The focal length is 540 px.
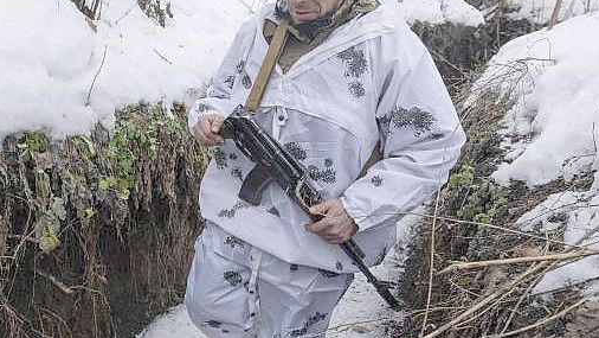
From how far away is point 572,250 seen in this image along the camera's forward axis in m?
1.66

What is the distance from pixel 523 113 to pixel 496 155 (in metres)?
0.49

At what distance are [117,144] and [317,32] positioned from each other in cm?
120

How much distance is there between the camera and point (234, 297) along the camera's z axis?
2.24m

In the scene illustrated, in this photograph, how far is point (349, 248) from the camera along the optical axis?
82.9 inches

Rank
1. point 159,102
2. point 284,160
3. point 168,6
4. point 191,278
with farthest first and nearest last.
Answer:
point 168,6
point 159,102
point 191,278
point 284,160

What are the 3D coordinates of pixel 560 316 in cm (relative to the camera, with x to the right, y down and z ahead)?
(64, 36, 140)

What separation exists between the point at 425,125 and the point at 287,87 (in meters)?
0.51

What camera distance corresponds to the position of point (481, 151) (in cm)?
328

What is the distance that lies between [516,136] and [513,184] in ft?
2.09

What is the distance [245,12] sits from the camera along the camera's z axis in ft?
15.9

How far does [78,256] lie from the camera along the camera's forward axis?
2555 mm

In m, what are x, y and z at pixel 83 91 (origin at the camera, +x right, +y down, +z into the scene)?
(-1.05, -0.37, 2.52)

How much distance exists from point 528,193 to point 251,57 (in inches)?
53.4

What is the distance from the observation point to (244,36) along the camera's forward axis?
222cm

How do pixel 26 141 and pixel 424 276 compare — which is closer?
pixel 26 141

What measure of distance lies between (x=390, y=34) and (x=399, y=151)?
417 mm

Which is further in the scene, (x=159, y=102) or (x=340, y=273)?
(x=159, y=102)

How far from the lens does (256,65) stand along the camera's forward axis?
2117mm

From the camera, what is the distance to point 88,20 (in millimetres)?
2932

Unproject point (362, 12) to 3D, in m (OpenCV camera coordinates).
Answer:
(0.23, -0.57, 2.02)

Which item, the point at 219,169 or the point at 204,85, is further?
the point at 204,85

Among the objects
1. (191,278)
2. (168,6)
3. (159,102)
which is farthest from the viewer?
(168,6)
